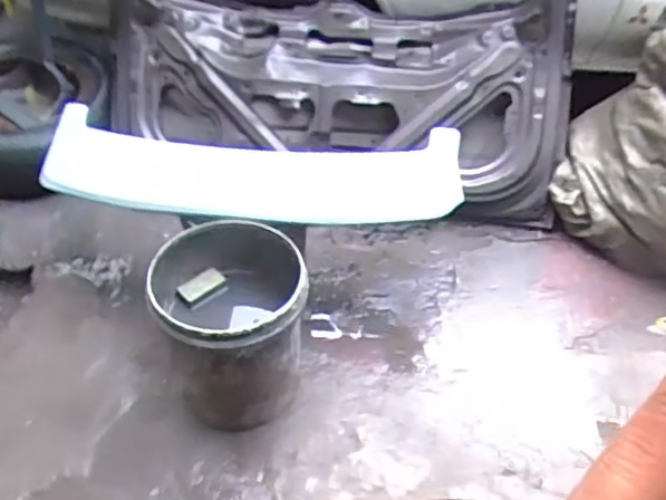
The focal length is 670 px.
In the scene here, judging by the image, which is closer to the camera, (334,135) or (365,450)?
(365,450)

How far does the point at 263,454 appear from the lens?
4.475 ft

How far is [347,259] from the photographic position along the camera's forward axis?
1.773 metres

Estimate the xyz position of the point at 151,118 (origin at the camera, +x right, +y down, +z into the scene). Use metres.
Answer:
(-0.500, -0.360, 1.830)

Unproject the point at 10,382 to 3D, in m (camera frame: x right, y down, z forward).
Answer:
(-0.729, 0.299, 1.506)

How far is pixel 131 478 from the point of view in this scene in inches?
53.37

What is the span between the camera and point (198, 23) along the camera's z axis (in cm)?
179.9

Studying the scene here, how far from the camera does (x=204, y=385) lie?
4.323 ft

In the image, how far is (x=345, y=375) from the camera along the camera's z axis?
60.40 inches

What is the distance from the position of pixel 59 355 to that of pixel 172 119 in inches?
27.21

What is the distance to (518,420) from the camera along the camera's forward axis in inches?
57.09

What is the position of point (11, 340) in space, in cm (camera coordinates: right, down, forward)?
(-76.1, 21.5, 157.7)

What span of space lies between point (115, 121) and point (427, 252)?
93.7 cm

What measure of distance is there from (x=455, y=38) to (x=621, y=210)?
1.991ft

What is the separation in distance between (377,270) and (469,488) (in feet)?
1.920

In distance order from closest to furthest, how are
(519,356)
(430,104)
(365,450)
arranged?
1. (365,450)
2. (519,356)
3. (430,104)

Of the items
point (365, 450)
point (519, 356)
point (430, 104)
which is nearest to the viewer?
point (365, 450)

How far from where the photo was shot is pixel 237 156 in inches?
58.94

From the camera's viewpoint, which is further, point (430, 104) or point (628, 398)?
point (430, 104)

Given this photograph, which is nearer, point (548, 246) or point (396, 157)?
point (396, 157)

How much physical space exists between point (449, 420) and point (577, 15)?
3.392ft

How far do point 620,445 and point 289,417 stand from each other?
1.095 metres

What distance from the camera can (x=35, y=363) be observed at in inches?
59.98
